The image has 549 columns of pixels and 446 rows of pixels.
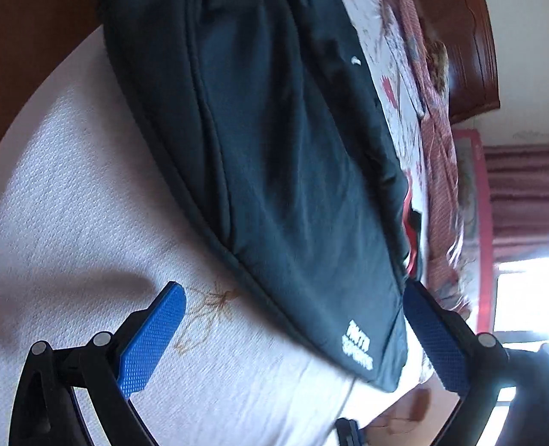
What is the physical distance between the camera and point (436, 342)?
2.88 inches

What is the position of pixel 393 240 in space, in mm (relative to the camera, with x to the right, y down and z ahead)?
(130, 20, 270)

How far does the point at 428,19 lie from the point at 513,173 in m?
1.886

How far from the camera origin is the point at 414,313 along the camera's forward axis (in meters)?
0.094

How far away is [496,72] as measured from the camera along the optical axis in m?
1.165

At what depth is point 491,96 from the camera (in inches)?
53.59

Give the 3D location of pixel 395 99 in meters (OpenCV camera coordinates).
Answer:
(0.169, -0.175, 0.317)

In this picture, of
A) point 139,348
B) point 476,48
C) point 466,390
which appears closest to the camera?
point 466,390

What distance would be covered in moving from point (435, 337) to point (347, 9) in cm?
32.8

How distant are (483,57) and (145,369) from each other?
215.8 cm

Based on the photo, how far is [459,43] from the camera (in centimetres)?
98.3

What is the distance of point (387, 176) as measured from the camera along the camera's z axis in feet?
0.745

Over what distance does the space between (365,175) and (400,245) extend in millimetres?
109

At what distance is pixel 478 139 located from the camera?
895mm

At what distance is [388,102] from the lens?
292 mm

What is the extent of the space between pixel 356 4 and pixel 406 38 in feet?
1.060

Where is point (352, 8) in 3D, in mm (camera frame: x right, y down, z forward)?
(92, -264, 237)

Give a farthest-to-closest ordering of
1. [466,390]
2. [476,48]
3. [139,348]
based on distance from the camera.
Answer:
[476,48] > [139,348] > [466,390]

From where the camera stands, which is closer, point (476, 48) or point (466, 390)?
point (466, 390)

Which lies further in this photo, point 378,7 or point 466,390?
point 378,7

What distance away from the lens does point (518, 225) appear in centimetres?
152.0

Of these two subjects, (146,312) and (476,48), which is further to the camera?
(476,48)

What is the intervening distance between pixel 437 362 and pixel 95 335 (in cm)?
11.5
